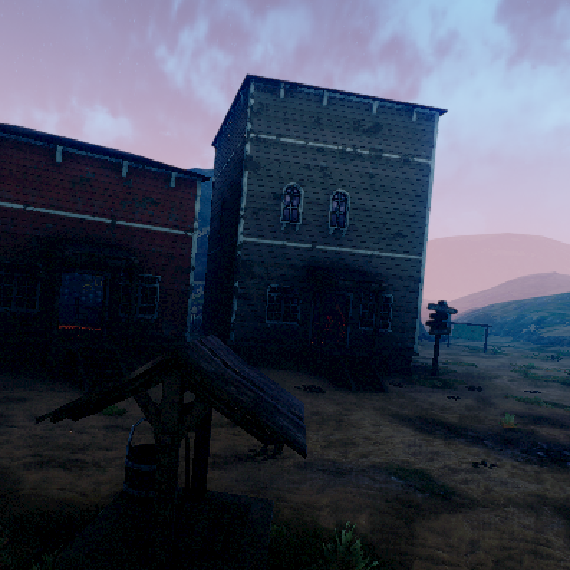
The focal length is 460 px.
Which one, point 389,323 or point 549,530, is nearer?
point 549,530

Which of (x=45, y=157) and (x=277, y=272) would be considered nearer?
(x=45, y=157)

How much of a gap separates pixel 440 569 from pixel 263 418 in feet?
11.6

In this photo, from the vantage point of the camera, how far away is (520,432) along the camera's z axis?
11.9m

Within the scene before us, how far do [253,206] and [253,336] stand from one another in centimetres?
509

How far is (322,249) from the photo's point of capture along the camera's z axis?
18918 millimetres

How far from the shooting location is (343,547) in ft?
15.2

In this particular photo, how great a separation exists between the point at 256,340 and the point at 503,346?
39869 mm

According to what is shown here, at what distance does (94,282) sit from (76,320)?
7.72 ft

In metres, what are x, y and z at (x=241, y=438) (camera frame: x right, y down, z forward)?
(-0.85, 2.94, 8.59)

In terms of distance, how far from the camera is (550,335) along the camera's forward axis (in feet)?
177

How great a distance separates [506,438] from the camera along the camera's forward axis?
11081 mm

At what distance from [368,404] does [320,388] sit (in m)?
1.76

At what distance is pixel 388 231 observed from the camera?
19.8 m

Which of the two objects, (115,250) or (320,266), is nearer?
(115,250)

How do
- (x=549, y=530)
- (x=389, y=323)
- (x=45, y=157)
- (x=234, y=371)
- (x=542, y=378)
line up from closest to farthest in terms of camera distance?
(x=234, y=371) → (x=549, y=530) → (x=45, y=157) → (x=389, y=323) → (x=542, y=378)

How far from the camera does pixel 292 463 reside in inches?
297

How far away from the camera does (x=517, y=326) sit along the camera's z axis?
207 feet

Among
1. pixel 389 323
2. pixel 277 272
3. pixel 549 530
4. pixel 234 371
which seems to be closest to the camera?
pixel 234 371

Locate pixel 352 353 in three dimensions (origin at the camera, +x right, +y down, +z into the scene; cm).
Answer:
(239, 257, 1732)

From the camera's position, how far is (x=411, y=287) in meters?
20.2

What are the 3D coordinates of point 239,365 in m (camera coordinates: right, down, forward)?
(-0.43, 0.72, 4.08)

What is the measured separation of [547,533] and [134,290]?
1131 centimetres
